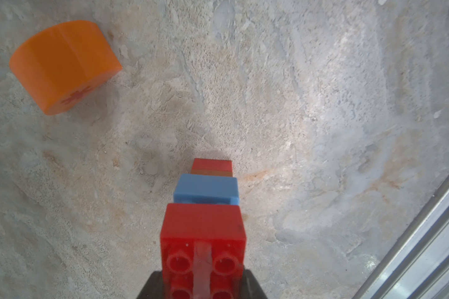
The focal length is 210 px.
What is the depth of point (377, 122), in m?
0.15
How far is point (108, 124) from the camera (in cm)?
16.6
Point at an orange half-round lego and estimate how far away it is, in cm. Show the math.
Position in the image: (64, 61)
Edge pixels: (26, 90), (102, 33)
Size in pixels = √((102 - 26)² + (90 - 33)²) = 95 px
Actual size ≈ 5.6 cm
Depth = focal length × actual size / size in pixels = 210 × 5.6 / 95 = 12.4 cm
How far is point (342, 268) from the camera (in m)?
0.20
